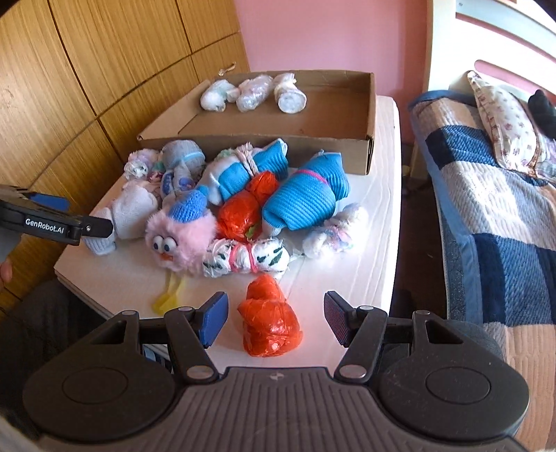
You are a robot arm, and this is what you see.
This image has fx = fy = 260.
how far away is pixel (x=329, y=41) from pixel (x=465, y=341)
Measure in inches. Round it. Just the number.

38

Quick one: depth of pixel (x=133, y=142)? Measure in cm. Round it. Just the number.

47

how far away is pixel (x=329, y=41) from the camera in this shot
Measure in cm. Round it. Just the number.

69

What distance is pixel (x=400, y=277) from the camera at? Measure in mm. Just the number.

723

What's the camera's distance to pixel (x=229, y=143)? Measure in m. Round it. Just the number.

0.28

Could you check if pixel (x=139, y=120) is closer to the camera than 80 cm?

Yes

